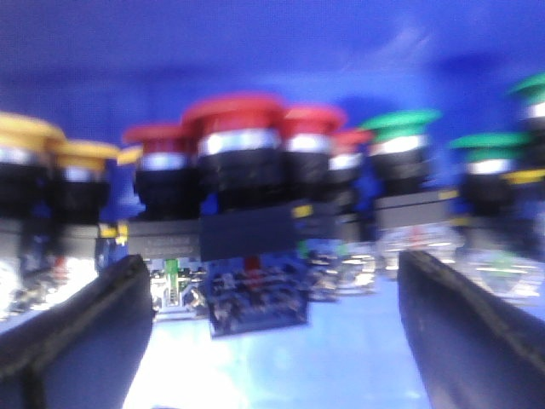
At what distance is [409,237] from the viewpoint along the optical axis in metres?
0.19

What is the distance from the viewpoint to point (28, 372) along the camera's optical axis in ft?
0.20

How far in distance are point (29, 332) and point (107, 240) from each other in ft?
0.43

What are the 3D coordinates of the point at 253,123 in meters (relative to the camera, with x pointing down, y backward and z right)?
(-0.021, -0.143, -0.007)

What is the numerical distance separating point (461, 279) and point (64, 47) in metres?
0.17

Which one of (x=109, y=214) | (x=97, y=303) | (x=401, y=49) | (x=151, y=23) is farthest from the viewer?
(x=109, y=214)

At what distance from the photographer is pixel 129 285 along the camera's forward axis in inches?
3.69

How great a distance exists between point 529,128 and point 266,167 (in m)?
0.12

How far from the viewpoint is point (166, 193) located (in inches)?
6.37

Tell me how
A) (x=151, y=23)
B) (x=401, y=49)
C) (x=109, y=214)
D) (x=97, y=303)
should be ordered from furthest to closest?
1. (x=109, y=214)
2. (x=401, y=49)
3. (x=151, y=23)
4. (x=97, y=303)

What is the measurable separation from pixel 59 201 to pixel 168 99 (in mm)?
73

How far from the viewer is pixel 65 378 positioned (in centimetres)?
6.9

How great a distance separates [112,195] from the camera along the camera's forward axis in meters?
0.21

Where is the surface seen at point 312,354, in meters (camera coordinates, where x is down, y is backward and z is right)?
(0.085, -0.212, 0.020)

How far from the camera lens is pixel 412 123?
0.623 feet

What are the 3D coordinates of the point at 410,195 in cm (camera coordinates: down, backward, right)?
(0.5, -19.2, 6.3)

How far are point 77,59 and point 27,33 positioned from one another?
0.02 metres

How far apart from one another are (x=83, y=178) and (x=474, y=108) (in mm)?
194

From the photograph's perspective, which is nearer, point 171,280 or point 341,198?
point 171,280

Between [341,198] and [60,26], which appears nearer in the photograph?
[60,26]

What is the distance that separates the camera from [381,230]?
0.19 metres

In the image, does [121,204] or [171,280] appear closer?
[171,280]

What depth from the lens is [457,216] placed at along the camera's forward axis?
0.20 metres
